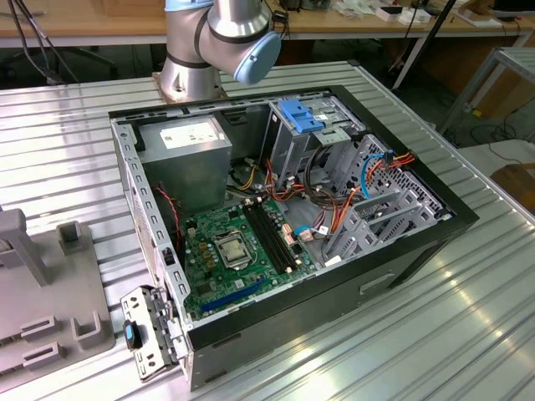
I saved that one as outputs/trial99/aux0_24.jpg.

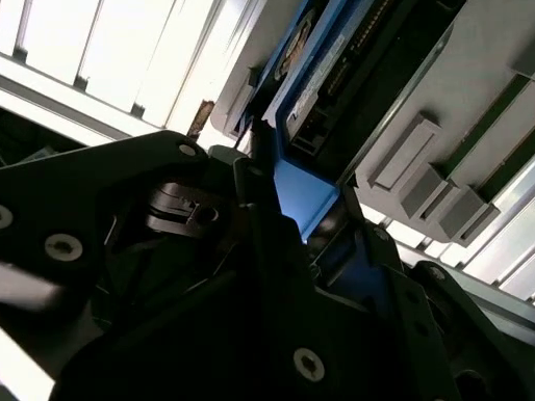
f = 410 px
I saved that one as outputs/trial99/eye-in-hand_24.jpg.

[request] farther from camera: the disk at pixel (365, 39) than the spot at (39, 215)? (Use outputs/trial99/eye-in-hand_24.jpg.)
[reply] Yes.
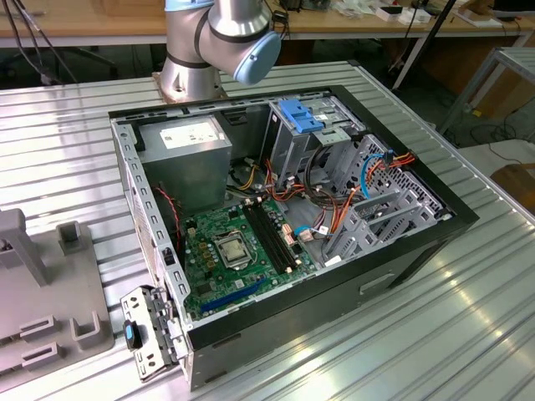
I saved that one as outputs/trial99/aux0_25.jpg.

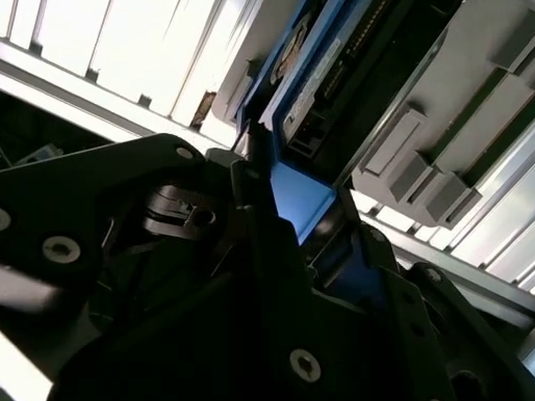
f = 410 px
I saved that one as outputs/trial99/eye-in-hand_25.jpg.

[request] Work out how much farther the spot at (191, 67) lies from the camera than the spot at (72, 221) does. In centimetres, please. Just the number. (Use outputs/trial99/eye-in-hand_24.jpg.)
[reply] 18.8
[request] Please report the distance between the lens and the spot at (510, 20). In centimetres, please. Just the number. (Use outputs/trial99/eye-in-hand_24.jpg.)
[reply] 24.1
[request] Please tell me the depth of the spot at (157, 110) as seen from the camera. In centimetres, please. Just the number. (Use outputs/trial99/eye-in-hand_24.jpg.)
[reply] 27.4
